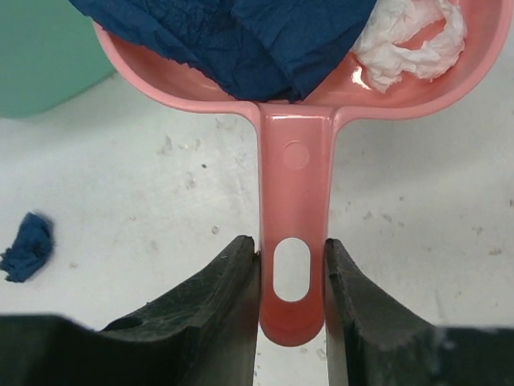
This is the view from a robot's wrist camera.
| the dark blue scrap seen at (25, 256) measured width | 3 cm |
